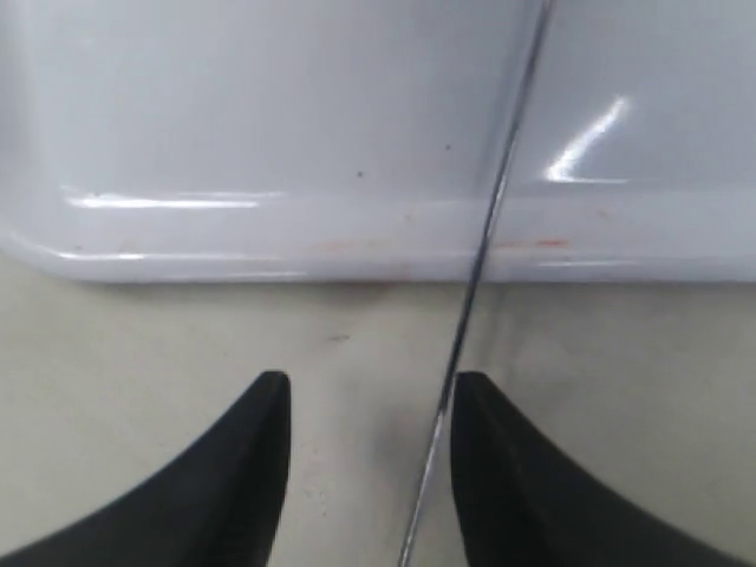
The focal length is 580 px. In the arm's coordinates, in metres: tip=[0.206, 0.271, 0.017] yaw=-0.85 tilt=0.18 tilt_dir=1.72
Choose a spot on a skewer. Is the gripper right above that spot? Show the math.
Skewer: at (471, 284)
Spot straight below the gripper: (388, 361)
Gap right in the picture ≈ 0.019 m
Gap up in the picture ≈ 0.022 m
Picture right, in the arm's axes = (cos(yaw), sin(yaw)) = (cos(-0.85), sin(-0.85)) = (0.660, -0.751)
Picture up, in the arm's axes = (-sin(yaw), cos(yaw)) = (0.751, 0.660)
Move = gap right × picture right + gap up × picture up = 0.019 × (0.660, -0.751) + 0.022 × (0.751, 0.660) = (0.029, 0.000) m
New position = tip + move = (0.206, 0.271) + (0.029, 0.000) = (0.235, 0.271) m
Length of the move = √(0.029² + 0.000²) = 0.029 m
Lined up (within 0.02 m)? 0.029 ≥ 0.02, so no
